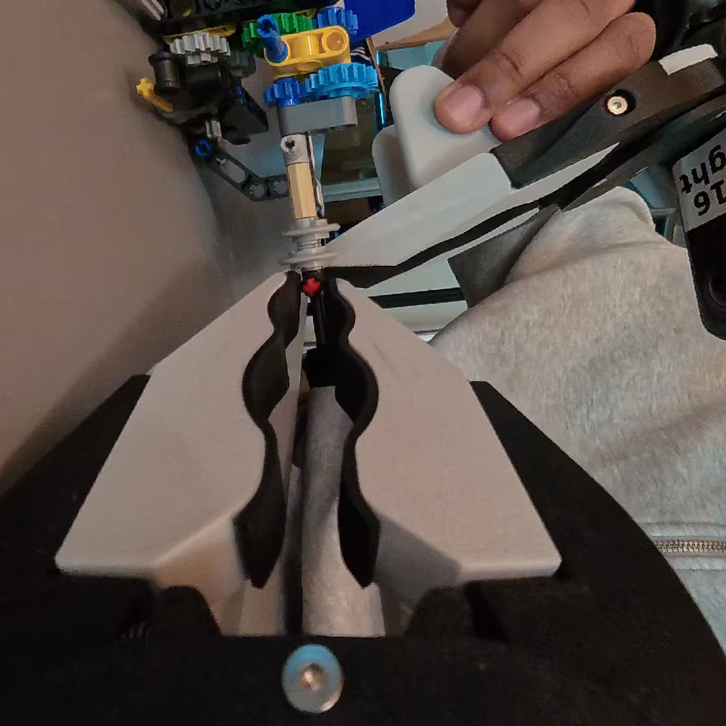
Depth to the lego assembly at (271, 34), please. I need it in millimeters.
122
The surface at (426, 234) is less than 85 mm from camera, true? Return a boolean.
False
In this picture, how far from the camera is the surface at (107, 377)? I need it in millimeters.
108
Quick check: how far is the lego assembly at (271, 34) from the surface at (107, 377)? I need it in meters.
0.093
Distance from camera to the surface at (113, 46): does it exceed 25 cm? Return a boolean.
False
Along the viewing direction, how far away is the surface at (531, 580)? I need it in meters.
0.067
